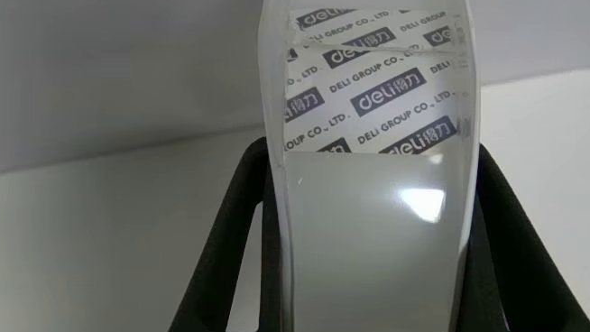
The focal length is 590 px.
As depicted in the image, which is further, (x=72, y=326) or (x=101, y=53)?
(x=72, y=326)

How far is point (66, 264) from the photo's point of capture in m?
0.258

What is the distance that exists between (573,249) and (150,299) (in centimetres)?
19.2

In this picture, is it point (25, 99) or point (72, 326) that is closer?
point (25, 99)

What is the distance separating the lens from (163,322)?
0.823ft

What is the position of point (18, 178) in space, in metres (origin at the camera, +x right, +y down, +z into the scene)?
(-0.126, 0.006, 0.269)

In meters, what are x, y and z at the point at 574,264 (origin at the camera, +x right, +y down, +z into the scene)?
(0.128, 0.045, 0.264)

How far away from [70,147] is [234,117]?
72mm

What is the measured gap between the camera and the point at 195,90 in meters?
0.234

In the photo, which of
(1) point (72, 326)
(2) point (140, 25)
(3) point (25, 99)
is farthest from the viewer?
(1) point (72, 326)

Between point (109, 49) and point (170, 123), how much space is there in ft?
0.211

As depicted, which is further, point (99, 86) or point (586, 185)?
point (586, 185)

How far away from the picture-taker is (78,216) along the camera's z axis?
264mm

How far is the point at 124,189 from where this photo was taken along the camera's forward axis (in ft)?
0.882

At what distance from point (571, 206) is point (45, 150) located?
0.240 m

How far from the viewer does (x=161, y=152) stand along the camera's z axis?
27.5 centimetres

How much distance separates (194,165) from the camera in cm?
27.3

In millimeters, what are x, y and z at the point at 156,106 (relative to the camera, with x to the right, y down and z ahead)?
(-56, -24, 241)

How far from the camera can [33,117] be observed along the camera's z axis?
229mm

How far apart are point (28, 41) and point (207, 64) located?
6.0cm

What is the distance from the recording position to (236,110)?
257mm

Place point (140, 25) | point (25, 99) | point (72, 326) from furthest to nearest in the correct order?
point (72, 326)
point (25, 99)
point (140, 25)

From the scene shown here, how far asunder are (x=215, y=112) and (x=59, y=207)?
8.3cm
